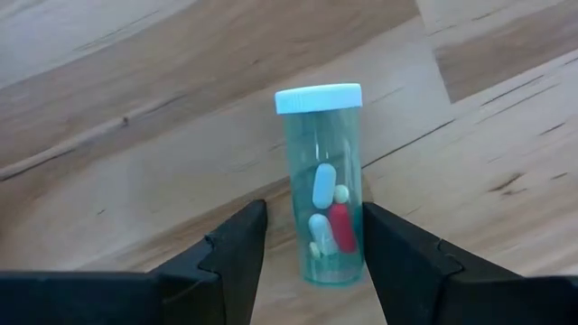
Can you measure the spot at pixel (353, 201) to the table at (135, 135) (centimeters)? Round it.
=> 9 cm.
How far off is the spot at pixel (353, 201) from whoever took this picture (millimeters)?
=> 104 mm.
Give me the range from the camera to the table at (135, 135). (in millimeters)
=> 116 mm.
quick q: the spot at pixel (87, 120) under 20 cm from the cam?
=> Yes.
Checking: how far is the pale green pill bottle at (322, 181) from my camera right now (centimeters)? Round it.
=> 10 cm.
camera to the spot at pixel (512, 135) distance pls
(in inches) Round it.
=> 5 in.
